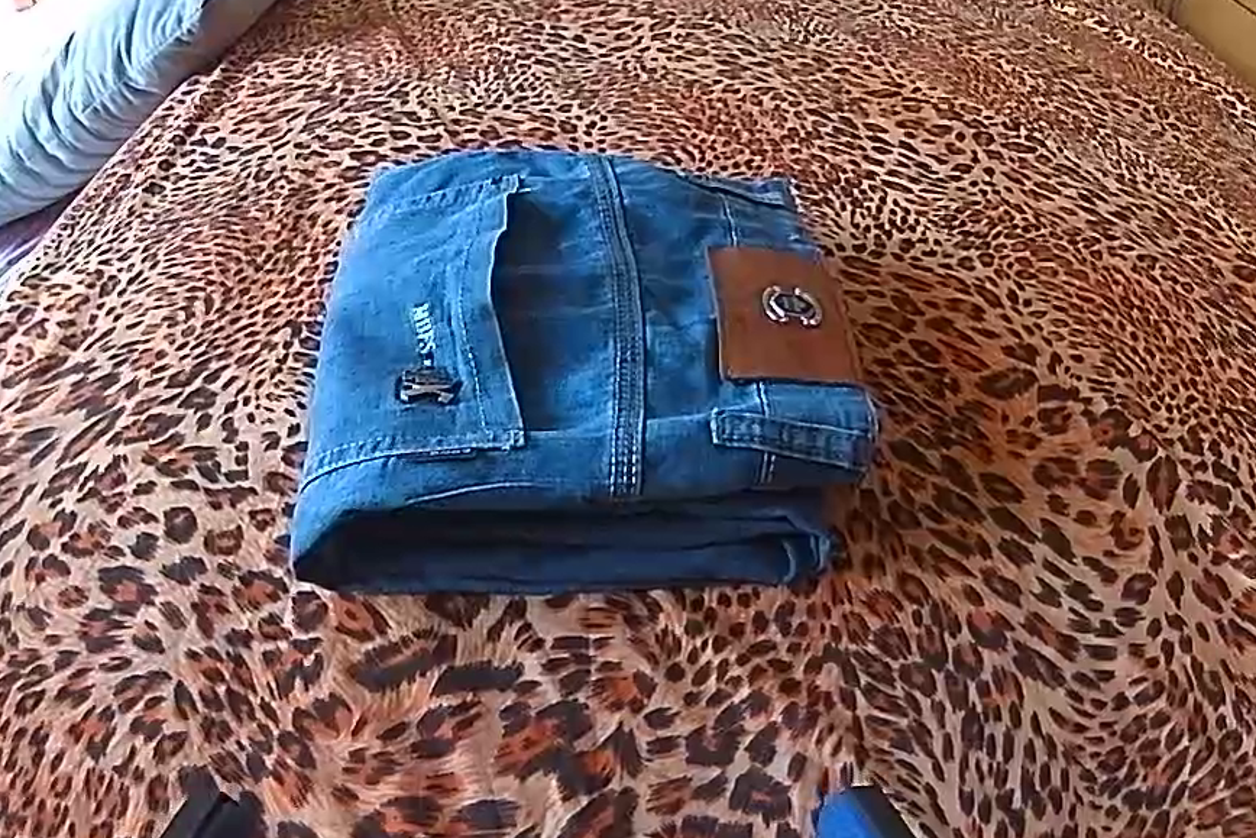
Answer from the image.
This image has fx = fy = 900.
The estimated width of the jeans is 0.221 meters.
